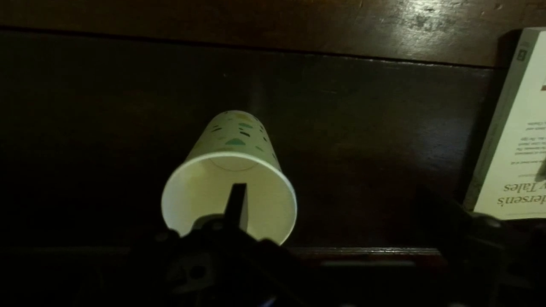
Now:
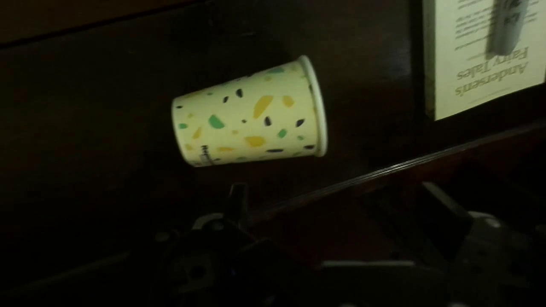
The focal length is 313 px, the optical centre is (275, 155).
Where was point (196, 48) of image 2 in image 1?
[280, 88]
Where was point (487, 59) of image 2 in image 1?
[536, 180]
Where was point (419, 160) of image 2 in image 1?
[439, 251]
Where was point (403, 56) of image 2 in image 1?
[459, 152]
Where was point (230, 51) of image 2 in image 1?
[307, 100]
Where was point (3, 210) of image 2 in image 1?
[46, 173]
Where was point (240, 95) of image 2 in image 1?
moved
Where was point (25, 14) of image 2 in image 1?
[147, 14]
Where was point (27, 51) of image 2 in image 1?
[133, 44]
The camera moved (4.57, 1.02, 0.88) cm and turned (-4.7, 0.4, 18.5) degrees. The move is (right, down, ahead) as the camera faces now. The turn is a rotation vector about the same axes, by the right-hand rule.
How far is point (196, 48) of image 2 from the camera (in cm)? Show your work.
Same point in image 1: (280, 88)
Lens distortion: small
Corrected for the turn = (280, 88) rotated by (4.7, -0.4, -18.5) degrees = (252, 63)
Shift in x = 252 − 196 = 56 px
Pixels from centre = 252 − 275 = -23 px
Depth = (focal length × move right − pixels from centre × move ahead) ÷ shift = (313 × 4.57 − (-23) × 0.88) ÷ 56 = (1430.41 − (-20.24)) ÷ 56 = 1450.65 ÷ 56 = 25.9 cm
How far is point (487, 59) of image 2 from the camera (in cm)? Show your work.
Same point in image 1: (536, 180)
Lens distortion: small
Corrected for the turn = (536, 180) rotated by (4.7, -0.4, -18.5) degrees = (525, 71)
Shift in x = 525 − 487 = 38 px
Pixels from centre = 525 − 275 = 250 px
Depth = (focal length × move right − pixels from centre × move ahead) ÷ shift = (313 × 4.57 − 250 × 0.88) ÷ 38 = (1430.41 − 220) ÷ 38 = 1210.41 ÷ 38 = 31.9 cm
